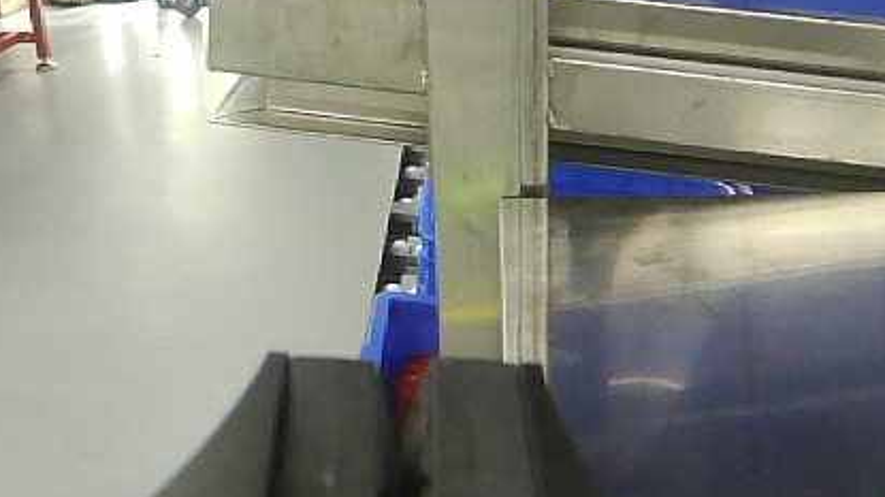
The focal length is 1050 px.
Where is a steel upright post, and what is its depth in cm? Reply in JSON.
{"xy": [480, 15], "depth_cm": 52.5}
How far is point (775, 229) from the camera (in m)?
0.59
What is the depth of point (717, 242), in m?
0.58
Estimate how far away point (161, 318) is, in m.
2.31
